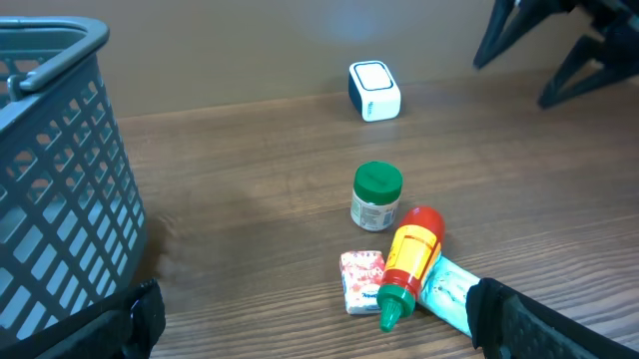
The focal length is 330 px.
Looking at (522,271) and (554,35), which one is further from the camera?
(554,35)

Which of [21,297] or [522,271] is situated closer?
[21,297]

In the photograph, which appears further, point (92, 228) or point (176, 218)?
point (176, 218)

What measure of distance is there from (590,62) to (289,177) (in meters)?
0.43

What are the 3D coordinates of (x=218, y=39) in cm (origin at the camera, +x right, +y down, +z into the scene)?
(-21.4, -29.4, 66.9)

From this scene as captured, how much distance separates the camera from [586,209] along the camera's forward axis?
0.51m

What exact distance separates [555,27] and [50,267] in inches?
44.30

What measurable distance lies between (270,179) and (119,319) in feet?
1.63

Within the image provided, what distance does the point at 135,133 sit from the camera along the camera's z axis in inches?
26.56

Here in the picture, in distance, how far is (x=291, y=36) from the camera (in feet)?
2.30

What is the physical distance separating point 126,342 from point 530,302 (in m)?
0.10

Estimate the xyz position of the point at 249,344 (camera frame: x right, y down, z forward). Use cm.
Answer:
(-8.1, 18.4, 36.1)

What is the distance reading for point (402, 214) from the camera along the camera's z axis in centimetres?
50.6

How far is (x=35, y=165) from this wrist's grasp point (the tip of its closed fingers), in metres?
0.25

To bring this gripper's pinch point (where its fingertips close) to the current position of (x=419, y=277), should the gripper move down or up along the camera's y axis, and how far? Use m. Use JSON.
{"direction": "down", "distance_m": 0.076}

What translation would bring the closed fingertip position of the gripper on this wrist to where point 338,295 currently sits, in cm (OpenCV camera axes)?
(2.3, 11.0, 31.0)

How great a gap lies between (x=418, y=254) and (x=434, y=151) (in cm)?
30.9

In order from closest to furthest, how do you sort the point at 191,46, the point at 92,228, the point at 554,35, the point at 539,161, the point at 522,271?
the point at 92,228, the point at 522,271, the point at 539,161, the point at 191,46, the point at 554,35

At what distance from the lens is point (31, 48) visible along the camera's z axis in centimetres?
34.4

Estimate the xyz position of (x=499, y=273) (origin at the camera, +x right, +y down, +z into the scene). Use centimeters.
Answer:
(23.8, 12.4, 42.7)

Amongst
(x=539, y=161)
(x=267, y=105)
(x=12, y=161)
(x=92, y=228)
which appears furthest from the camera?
(x=267, y=105)

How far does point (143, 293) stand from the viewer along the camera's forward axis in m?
0.09

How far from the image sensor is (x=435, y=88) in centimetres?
82.8

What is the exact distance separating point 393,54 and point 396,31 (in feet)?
0.18

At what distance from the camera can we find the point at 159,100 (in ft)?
2.37

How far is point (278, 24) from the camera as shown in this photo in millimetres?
679

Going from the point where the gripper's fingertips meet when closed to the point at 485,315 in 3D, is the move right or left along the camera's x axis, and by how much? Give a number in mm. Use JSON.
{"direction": "right", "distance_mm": 48}
